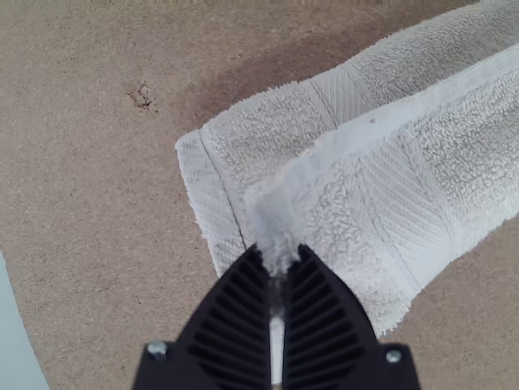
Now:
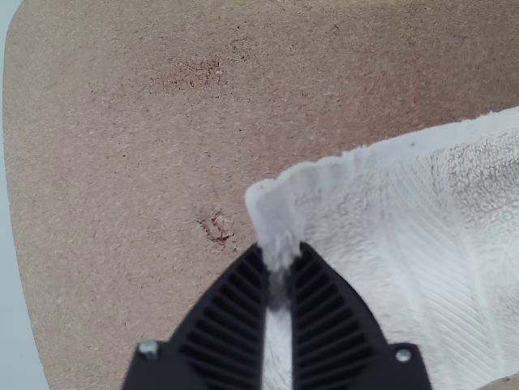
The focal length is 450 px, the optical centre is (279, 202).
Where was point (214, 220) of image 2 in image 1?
[140, 91]
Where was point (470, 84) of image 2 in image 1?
out of view
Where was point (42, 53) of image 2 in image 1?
out of view
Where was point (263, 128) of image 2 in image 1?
[175, 18]
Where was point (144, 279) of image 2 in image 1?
[86, 150]
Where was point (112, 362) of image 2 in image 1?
[61, 234]
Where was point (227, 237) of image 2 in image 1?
[150, 102]
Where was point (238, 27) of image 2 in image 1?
out of view
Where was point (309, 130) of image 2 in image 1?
[211, 14]
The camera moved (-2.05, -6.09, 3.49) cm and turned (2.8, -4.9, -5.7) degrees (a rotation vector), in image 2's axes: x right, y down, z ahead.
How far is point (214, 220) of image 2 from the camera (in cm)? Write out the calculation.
Same point in image 1: (140, 91)
Lens distortion: too large to triangulate
Depth ≈ 19.1 cm
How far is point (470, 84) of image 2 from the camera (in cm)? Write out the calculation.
Same point in image 1: out of view, so can't triangulate
Depth ≈ 18.1 cm
